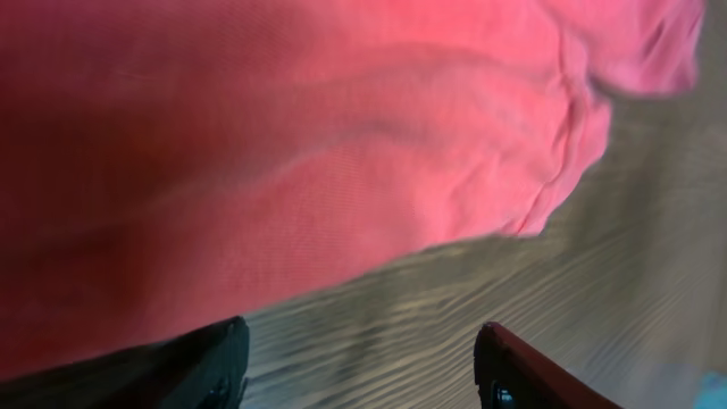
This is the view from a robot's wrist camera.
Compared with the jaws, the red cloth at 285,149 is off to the left.
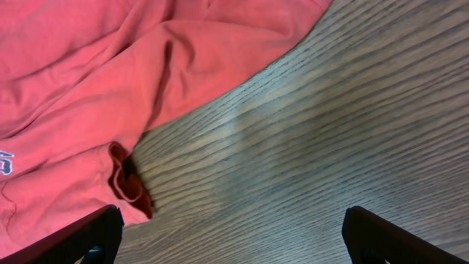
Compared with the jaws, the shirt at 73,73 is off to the left.
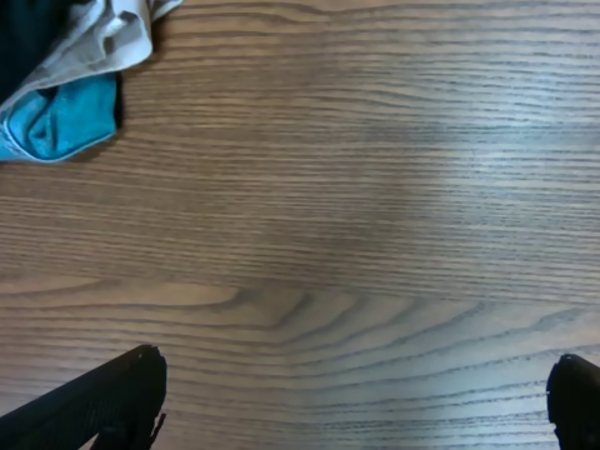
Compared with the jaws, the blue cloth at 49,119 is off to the left.
